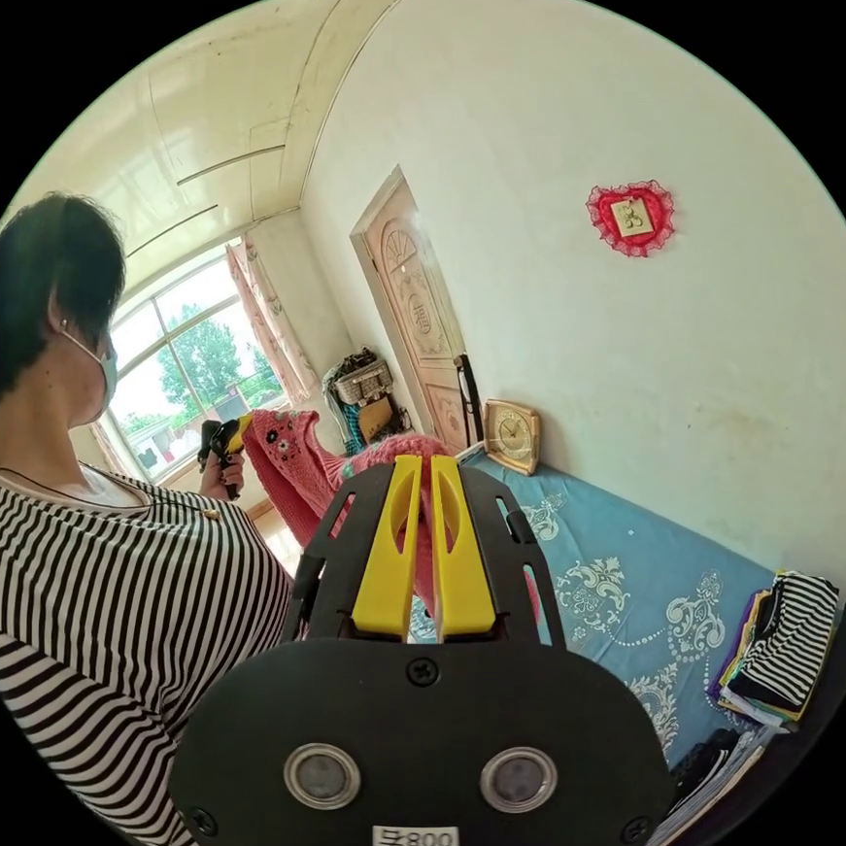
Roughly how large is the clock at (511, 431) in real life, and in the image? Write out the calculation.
Physical size ≈ 35.1 cm
Edge pixels: (511, 402), (511, 469)
Size in pixels = 469 − 402 = 67 px
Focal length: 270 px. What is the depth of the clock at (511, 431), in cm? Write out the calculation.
Distance from the camera = focal length × physical size / size in pixels = 270 × 35.1 / 67 = 141.4 cm
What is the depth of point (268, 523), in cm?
268.3
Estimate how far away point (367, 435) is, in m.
2.785
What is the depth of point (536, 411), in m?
1.216
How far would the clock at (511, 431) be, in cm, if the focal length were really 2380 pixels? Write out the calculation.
Distance from the camera = focal length × physical size / size in pixels = 2380 × 35.1 / 67 = 1246.8 cm
